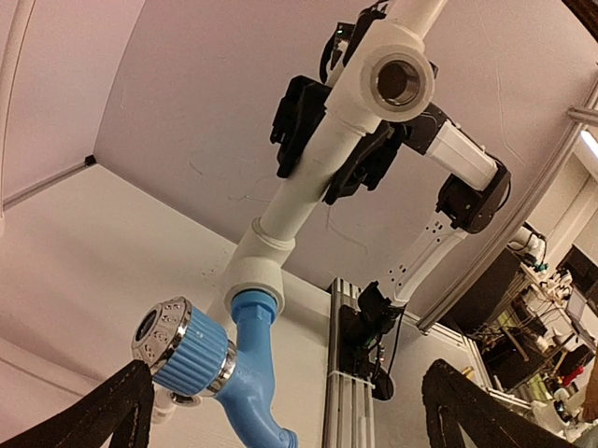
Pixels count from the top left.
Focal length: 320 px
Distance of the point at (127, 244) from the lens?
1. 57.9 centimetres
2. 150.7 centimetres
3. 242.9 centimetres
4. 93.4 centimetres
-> 1
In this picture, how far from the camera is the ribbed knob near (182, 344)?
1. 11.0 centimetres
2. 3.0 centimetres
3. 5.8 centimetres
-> 1
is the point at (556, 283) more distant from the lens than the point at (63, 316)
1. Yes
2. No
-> 1
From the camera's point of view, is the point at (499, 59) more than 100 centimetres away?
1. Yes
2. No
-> 2
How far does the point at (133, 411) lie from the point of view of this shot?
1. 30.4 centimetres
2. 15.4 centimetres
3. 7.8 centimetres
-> 3
